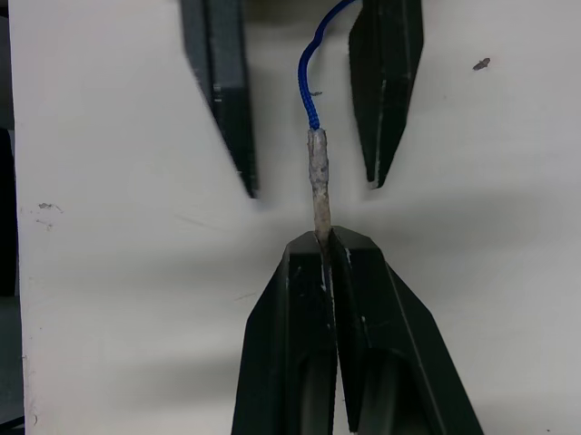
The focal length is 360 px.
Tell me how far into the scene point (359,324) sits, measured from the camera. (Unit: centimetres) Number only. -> 6.3
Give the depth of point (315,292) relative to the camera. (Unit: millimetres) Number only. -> 67
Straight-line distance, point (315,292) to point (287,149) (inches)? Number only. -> 2.5
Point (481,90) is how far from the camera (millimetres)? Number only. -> 126
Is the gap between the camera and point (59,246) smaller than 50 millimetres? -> Nope.
